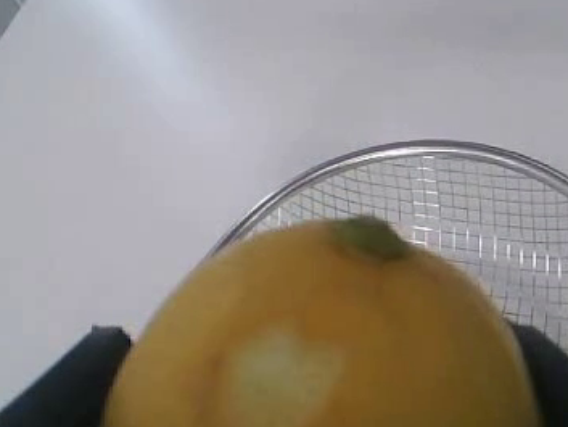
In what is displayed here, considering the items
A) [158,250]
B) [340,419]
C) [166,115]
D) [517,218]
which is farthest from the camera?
[166,115]

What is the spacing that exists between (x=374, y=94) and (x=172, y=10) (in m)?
0.18

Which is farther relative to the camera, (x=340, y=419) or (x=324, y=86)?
(x=324, y=86)

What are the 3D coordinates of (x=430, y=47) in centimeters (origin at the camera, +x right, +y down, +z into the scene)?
(8.4, -9.5, 44.9)

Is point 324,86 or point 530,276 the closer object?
point 530,276

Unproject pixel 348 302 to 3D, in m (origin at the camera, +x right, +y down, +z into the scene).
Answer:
(0.007, 0.010, 0.089)

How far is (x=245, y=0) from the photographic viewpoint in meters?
0.53

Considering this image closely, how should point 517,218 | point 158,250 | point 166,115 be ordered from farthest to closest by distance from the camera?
point 166,115 > point 158,250 > point 517,218

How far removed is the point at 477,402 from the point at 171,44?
1.553 ft

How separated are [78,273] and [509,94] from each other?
25.4cm

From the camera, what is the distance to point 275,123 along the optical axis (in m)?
0.46

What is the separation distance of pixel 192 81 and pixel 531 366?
42.3 cm

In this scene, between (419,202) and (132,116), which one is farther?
(132,116)

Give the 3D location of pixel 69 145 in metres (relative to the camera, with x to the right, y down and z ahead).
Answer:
(-0.136, -0.043, 0.508)

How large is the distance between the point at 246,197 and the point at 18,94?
0.22 m

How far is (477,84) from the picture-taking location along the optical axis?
424 millimetres

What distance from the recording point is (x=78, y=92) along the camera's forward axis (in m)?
0.54

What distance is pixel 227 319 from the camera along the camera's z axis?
0.296 ft

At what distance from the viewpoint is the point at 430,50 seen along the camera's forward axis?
17.63 inches

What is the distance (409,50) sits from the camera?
0.45 metres

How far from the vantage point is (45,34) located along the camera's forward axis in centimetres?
59.1

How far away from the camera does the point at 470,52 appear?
43.7cm

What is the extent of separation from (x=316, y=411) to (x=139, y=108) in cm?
44.2
